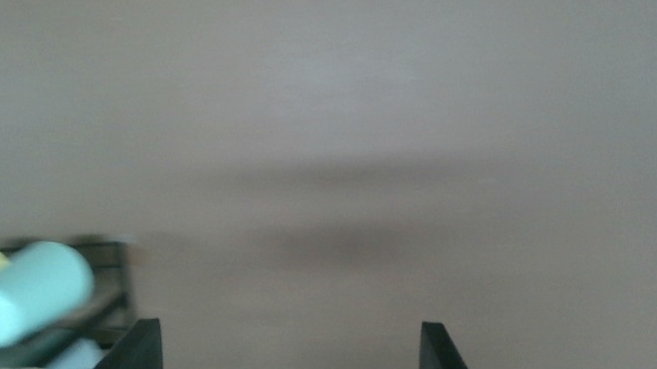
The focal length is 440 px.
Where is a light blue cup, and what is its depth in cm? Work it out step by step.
Location: (45, 283)
Edge pixels: (5, 268), (42, 327)
Size in pixels = sqrt((42 - 5)^2 + (327 - 268)^2) = 70 px
Real size ≈ 6.3 cm
Depth = focal length * real size / size in pixels = 440 * 6.3 / 70 = 39.6 cm
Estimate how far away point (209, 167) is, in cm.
50.2
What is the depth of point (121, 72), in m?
0.49
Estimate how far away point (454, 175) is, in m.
0.49
